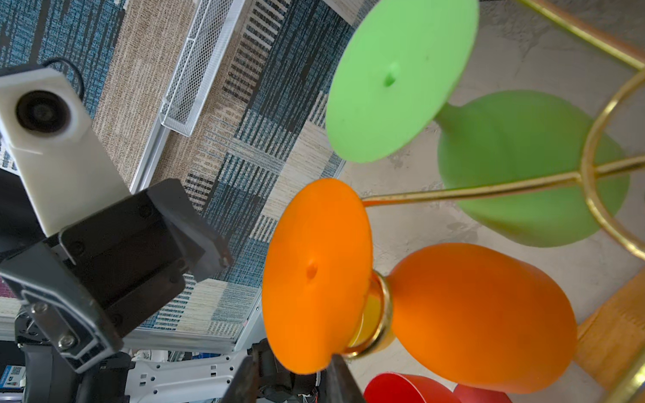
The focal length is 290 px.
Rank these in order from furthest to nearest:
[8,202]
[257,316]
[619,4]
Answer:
[257,316] > [619,4] > [8,202]

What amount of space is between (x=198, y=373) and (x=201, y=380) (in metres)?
0.011

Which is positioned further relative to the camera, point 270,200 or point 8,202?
point 270,200

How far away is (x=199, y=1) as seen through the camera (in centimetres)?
51.4

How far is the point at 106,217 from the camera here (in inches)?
6.25

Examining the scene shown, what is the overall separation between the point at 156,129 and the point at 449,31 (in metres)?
0.570

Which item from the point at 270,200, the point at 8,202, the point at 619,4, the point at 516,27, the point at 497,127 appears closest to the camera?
the point at 497,127

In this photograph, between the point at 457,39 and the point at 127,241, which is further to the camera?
the point at 127,241

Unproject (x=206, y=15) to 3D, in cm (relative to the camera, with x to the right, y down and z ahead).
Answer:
(-20.7, -30.7, 50.0)

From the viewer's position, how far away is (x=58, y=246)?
0.145 metres

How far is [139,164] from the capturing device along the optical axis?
21.91 inches

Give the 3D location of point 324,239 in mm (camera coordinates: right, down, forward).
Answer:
(0, 15, 117)

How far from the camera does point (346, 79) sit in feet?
0.481

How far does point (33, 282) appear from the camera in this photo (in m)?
0.114

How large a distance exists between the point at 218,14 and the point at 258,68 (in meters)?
0.124

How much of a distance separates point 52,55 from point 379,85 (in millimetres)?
597

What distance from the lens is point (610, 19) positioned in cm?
38.7

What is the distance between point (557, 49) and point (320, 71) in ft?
1.350

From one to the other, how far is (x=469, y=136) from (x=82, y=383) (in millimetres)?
437

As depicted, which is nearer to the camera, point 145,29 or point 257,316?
point 145,29

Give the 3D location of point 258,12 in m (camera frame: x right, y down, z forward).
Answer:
(-0.129, -0.346, 0.566)

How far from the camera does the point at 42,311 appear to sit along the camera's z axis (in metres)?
0.128

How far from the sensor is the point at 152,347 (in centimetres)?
71.5
